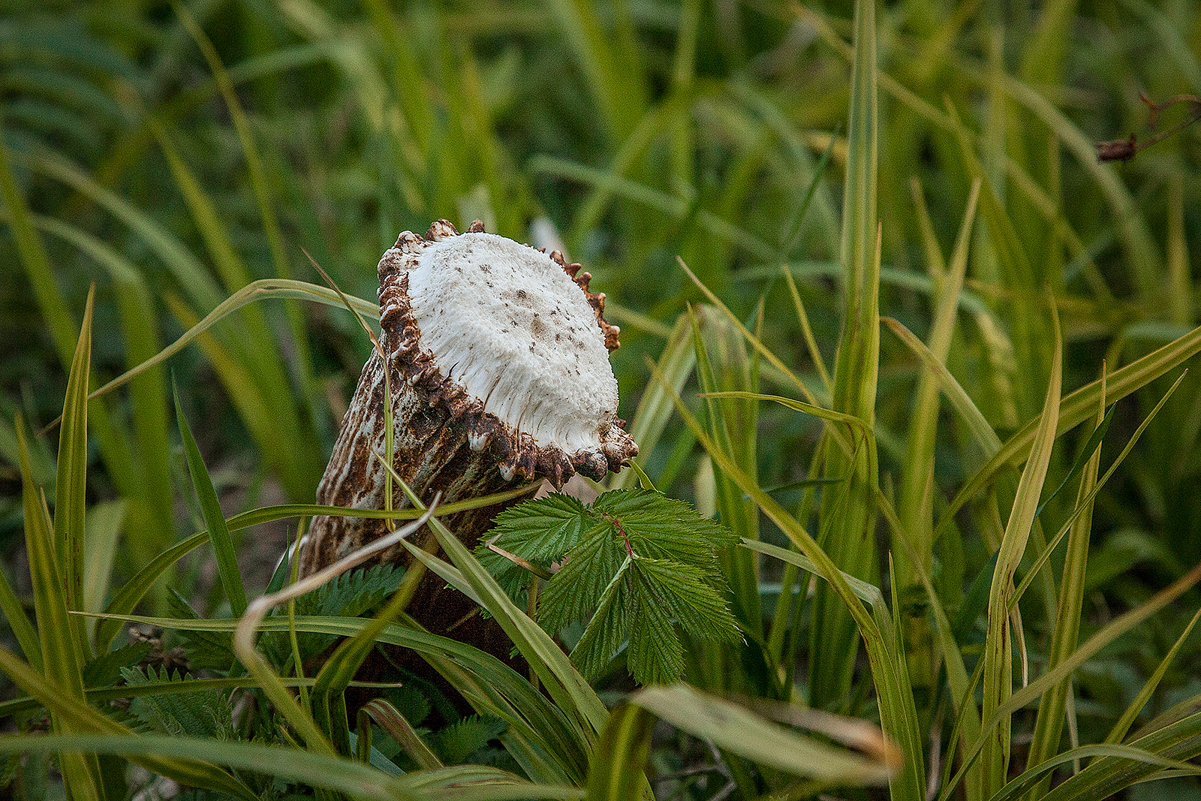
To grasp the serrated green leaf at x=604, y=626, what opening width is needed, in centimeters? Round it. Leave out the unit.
2
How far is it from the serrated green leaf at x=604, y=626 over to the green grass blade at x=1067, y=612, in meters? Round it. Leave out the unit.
0.11
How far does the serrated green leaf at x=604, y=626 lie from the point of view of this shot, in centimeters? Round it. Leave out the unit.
20
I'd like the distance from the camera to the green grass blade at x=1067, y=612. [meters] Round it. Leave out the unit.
0.23
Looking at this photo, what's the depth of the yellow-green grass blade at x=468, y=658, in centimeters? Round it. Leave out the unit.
22
